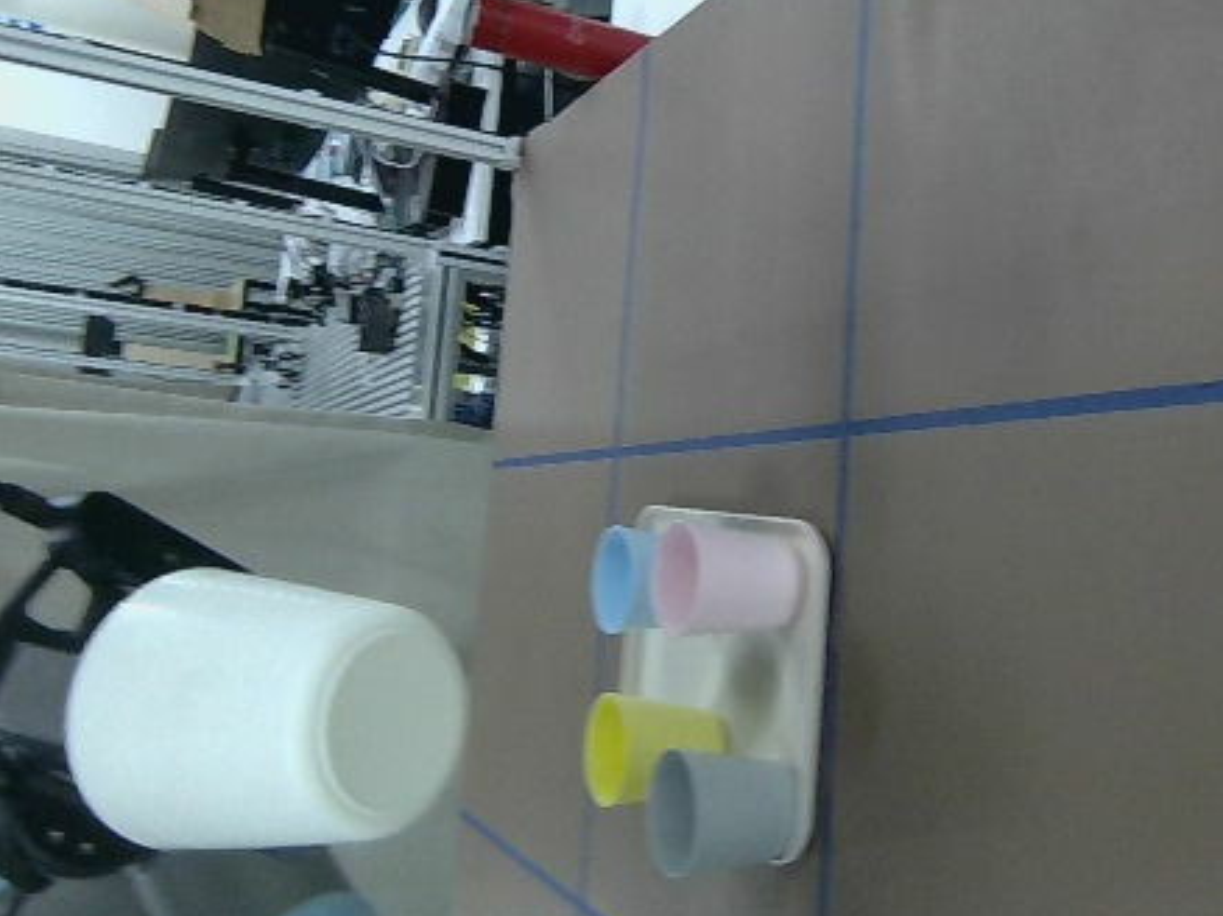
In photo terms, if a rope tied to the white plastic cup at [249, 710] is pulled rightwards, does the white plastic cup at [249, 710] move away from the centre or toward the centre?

Toward the centre

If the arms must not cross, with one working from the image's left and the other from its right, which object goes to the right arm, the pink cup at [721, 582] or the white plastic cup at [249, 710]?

The pink cup

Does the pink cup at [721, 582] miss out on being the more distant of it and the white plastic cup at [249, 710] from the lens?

No

